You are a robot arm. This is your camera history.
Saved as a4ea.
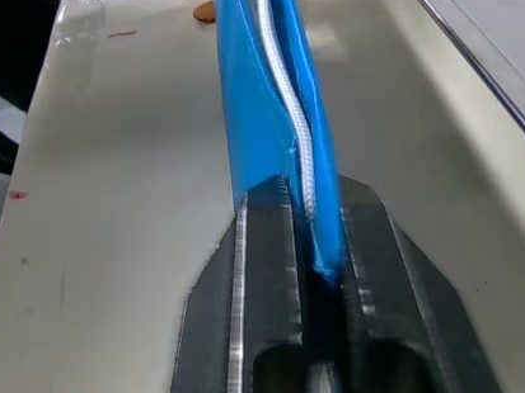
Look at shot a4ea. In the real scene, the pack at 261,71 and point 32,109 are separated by 18 cm, point to point.
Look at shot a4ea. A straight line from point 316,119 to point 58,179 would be 15 cm long.
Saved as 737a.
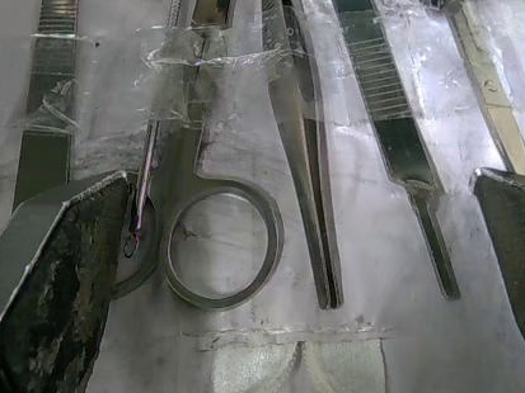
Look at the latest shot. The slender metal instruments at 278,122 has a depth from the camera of 11 cm.
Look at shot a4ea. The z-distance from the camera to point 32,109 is 24 cm.
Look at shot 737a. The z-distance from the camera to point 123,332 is 9 cm.
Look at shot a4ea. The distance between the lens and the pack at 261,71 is 10 cm.
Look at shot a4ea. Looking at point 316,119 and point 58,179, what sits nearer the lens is point 316,119.
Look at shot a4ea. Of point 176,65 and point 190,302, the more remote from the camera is point 176,65.
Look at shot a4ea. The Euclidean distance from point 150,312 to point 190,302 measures 10 cm.
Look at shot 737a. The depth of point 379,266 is 9 cm.
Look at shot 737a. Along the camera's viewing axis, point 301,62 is 11 cm out.
